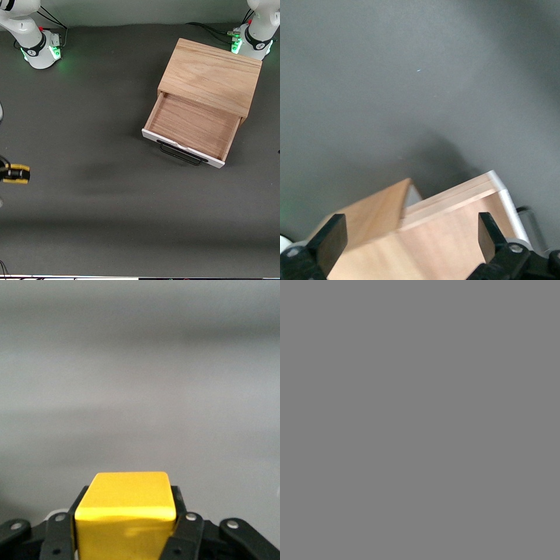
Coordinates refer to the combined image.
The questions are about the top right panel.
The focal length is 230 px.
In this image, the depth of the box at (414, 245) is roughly 45.7 cm.
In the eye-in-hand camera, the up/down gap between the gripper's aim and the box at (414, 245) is 17.3 cm down.
